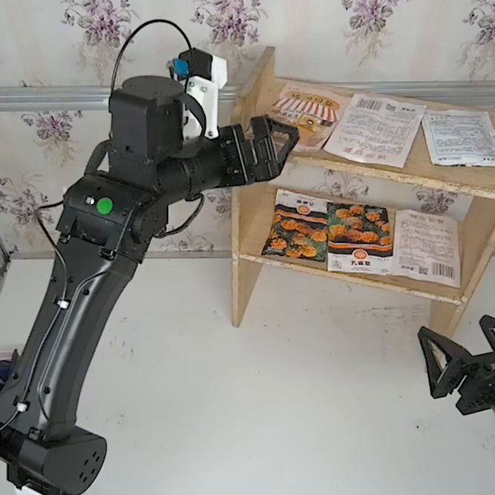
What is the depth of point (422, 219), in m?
0.98
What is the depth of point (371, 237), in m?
0.96
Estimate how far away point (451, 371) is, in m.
0.56
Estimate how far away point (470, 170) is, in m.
0.74
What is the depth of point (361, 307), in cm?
113.6
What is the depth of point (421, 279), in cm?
89.5
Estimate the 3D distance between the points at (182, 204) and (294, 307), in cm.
32.1
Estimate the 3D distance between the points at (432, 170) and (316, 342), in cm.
44.1
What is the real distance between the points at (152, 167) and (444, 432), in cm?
72.6
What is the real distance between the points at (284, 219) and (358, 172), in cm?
24.6
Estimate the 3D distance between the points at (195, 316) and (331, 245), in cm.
32.4
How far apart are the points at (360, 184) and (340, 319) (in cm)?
29.3
